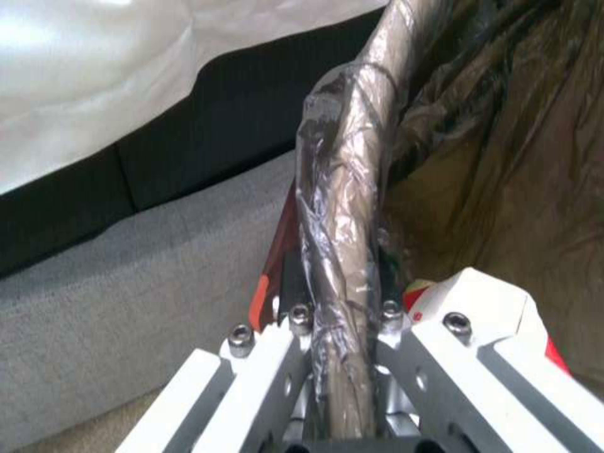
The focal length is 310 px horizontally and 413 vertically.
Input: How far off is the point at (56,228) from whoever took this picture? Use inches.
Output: 9.9 inches
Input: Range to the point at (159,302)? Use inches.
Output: 12.3 inches
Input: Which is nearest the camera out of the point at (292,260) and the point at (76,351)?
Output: the point at (292,260)
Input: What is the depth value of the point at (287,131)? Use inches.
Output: 13.4 inches
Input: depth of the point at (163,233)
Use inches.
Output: 11.5 inches
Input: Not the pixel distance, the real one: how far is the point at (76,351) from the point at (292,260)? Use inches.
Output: 11.2 inches
